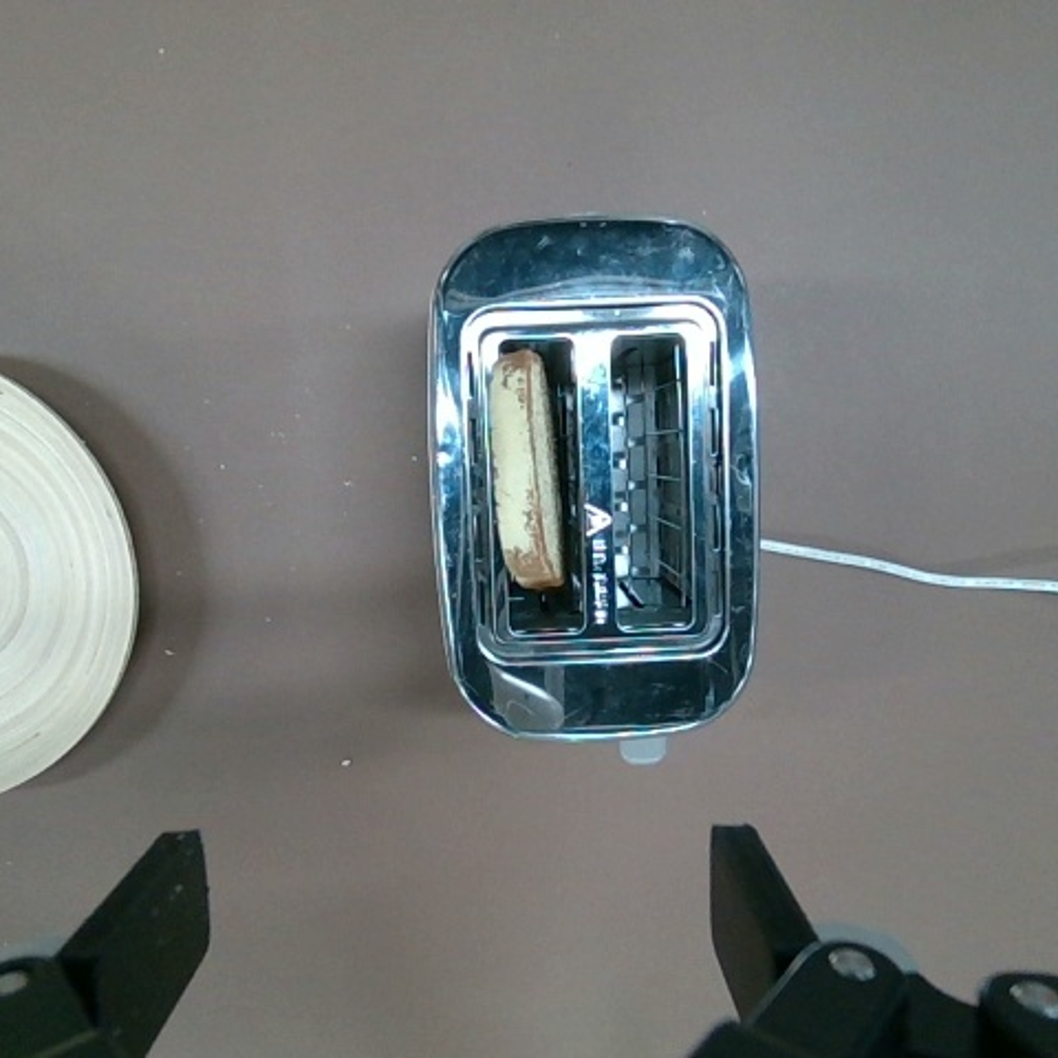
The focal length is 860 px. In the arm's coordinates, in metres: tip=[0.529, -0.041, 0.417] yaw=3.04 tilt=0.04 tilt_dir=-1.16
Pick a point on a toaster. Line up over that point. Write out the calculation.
Toaster: pixel (596, 505)
Going straight down, the gripper lands at: (499, 614)
Offset right in the image: about 0.047 m
Offset up in the image: about 0.052 m
Image right, in the arm's axes = (cos(yaw), sin(yaw)) = (cos(3.04), sin(3.04)) = (-0.995, 0.101)
Image up, in the arm's axes = (-sin(yaw), cos(yaw)) = (-0.101, -0.995)
Move = offset right * image right + offset up * image up = 0.047 * (-0.995, 0.101) + 0.052 * (-0.101, -0.995) = (-0.052, -0.047) m
New position = tip + move = (0.529, -0.041) + (-0.052, -0.047) = (0.477, -0.088) m
Length of the move = sqrt((-0.052)^2 + (-0.047)^2) = 0.070 m
Lined up before moving (within 0.02 m)? 0.070 >= 0.02, so no
